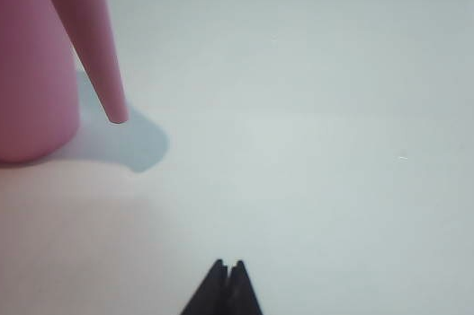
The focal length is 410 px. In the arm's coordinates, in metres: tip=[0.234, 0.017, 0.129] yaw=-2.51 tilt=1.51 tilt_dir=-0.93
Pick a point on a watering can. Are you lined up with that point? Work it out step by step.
Watering can: at (25, 39)
Spot straight below the gripper: below the image
Error right in the image ≈ -0.141 m
Error up in the image ≈ 0.169 m
Image right, in the arm's axes = (cos(yaw), sin(yaw)) = (cos(-2.51), sin(-2.51)) = (-0.807, -0.590)
Image up, in the arm's axes = (-sin(yaw), cos(yaw)) = (0.590, -0.807)
Move = error right × image right + error up × image up = -0.141 × (-0.807, -0.590) + 0.169 × (0.590, -0.807) = (0.213, -0.053) m
Goal = tip + move = (0.234, 0.017) + (0.213, -0.053) = (0.447, -0.036) m
Distance to move = √(0.213² + (-0.053)²) = 0.219 m
Lined up (within 0.02 m)? 0.219 ≥ 0.02, so no
